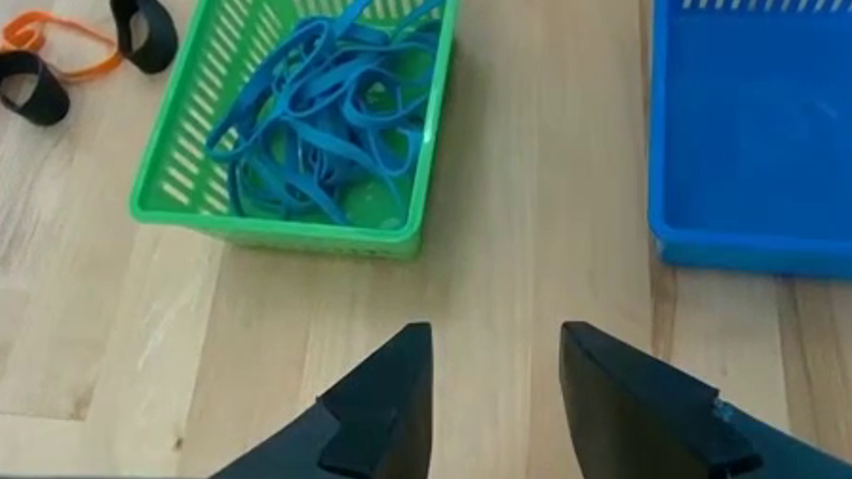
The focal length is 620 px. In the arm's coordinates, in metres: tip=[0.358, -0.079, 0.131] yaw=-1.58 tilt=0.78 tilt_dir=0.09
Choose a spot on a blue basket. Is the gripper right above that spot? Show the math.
Blue basket: at (841, 160)
Going straight down, the gripper lands at: (504, 450)
Gap right in the picture ≈ 0.145 m
Gap up in the picture ≈ 0.110 m
Picture right, in the arm's axes = (cos(yaw), sin(yaw)) = (cos(-1.58), sin(-1.58)) = (-0.009, -1.000)
Picture up, in the arm's axes = (-sin(yaw), cos(yaw)) = (1.000, -0.009)
Move = gap right × picture right + gap up × picture up = 0.145 × (-0.009, -1.000) + 0.110 × (1.000, -0.009) = (0.109, -0.146) m
New position = tip + move = (0.358, -0.079) + (0.109, -0.146) = (0.467, -0.225) m
Length of the move = √(0.109² + (-0.146)²) = 0.182 m
Lined up (within 0.02 m)? 0.182 ≥ 0.02, so no
